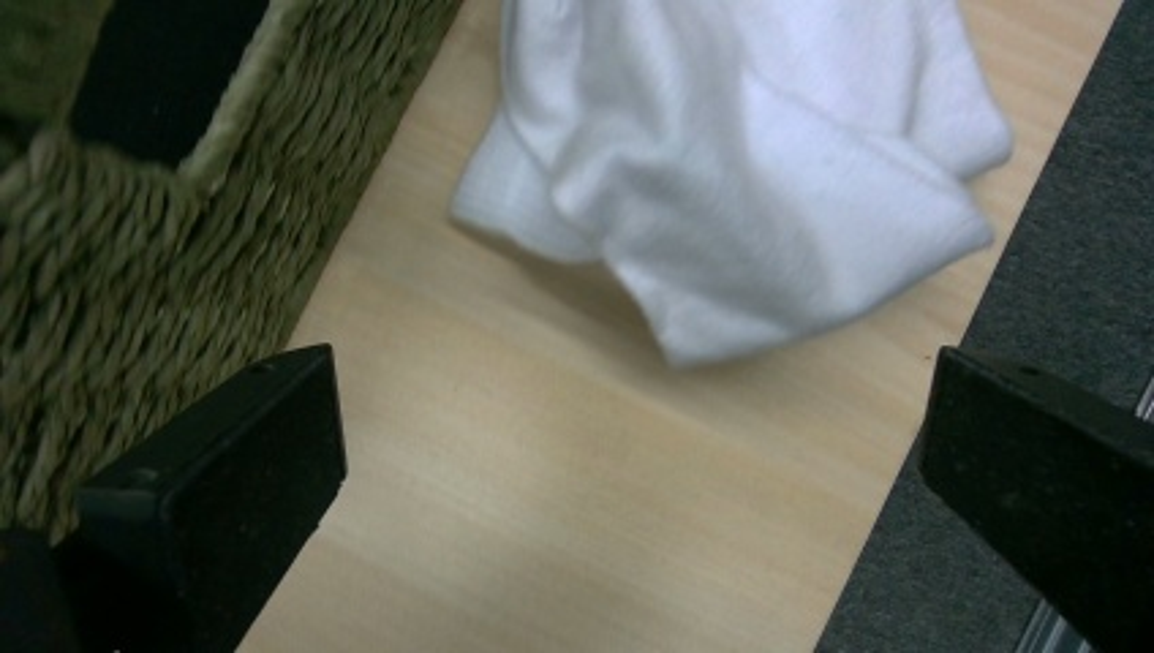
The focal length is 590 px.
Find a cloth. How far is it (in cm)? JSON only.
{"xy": [736, 148], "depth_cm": 13.4}
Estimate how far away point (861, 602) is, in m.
0.805
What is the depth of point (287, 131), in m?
0.133
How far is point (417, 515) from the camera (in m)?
0.182
